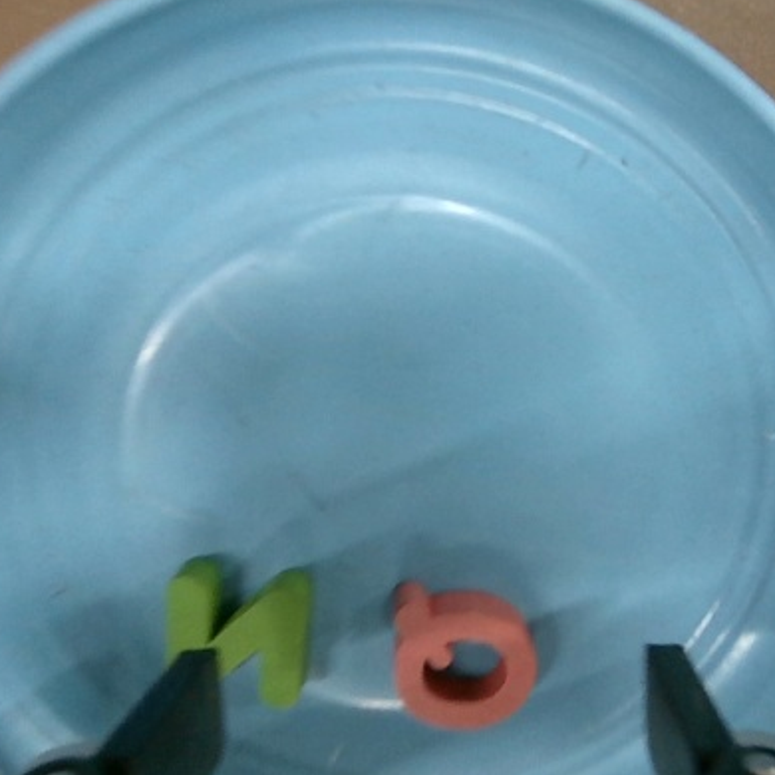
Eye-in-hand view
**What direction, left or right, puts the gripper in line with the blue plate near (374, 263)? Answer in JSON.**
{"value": "left"}

